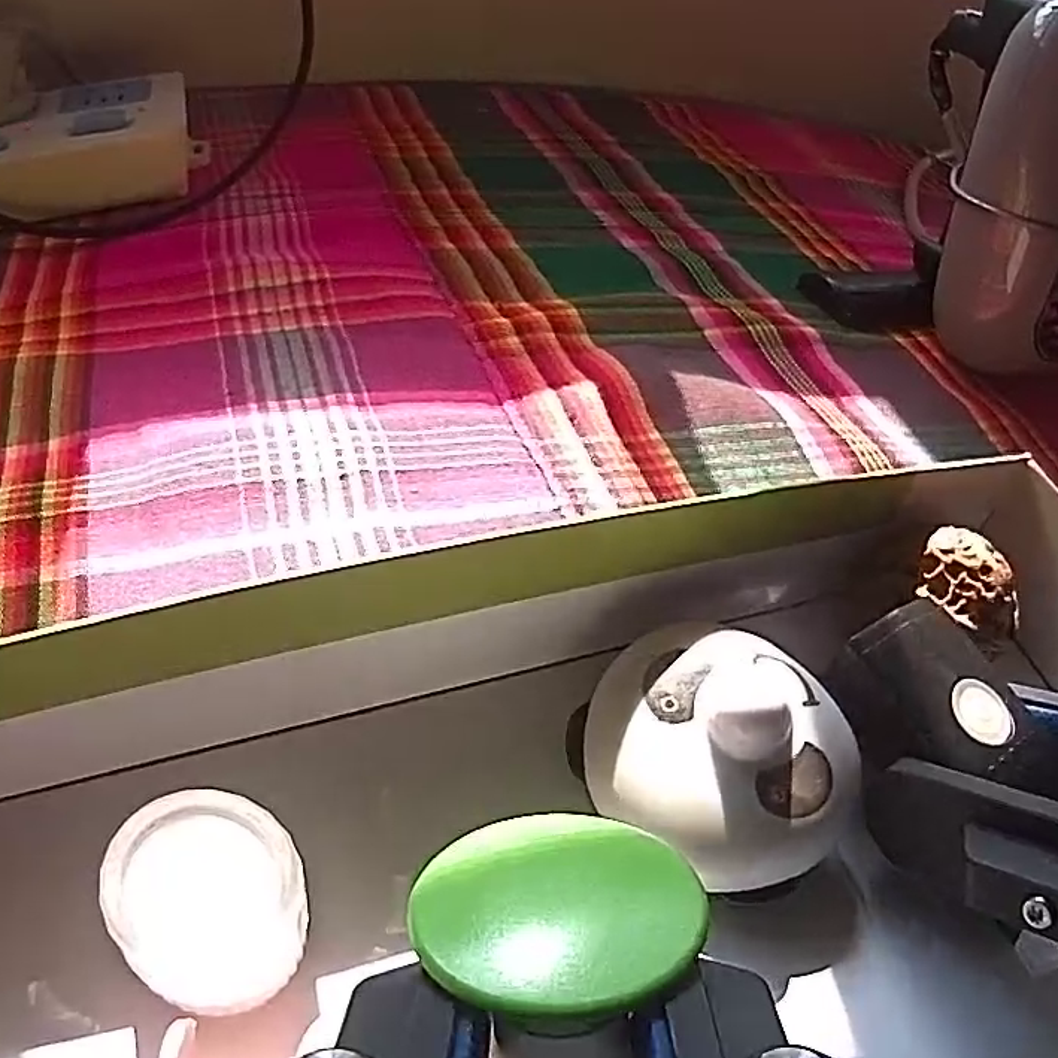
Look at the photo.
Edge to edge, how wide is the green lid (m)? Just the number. 0.032
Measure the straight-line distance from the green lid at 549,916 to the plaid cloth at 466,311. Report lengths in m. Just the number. 0.188
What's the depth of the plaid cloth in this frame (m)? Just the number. 0.236
